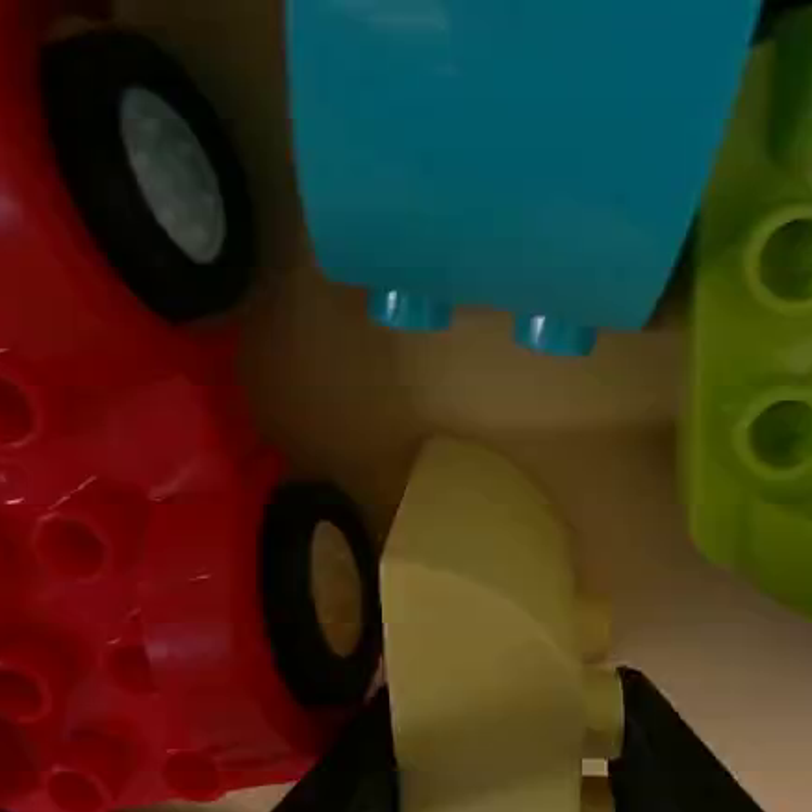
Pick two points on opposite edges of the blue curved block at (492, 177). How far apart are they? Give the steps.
Physical size ~ 3.2 cm
Edge pixels: (297, 177), (705, 177)
Size in the image = 705 - 297 = 408 px
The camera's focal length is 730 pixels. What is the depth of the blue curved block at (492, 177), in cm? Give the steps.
Distance = focal length * physical size / size in the image = 730 * 3.2 / 408 = 5.7 cm
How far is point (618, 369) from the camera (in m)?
0.091
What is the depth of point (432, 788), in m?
0.077
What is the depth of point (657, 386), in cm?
9.1
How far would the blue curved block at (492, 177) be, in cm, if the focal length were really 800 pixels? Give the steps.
Distance = focal length * physical size / size in the image = 800 * 3.2 / 408 = 6.3 cm
